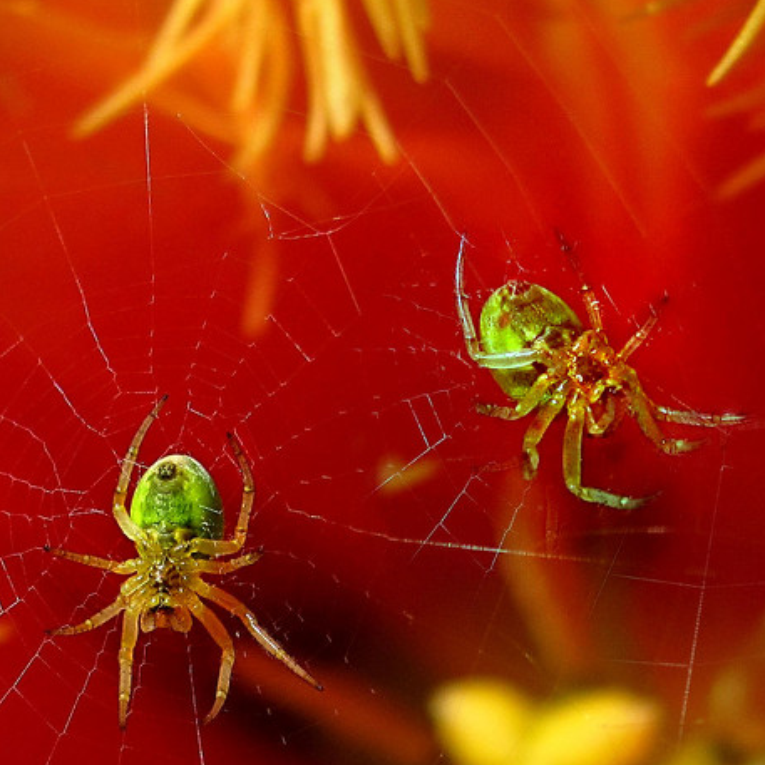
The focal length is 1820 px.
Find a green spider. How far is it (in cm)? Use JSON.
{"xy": [176, 561], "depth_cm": 6.5}
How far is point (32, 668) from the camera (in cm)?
6.5
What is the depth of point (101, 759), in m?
0.065
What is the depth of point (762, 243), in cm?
6.0
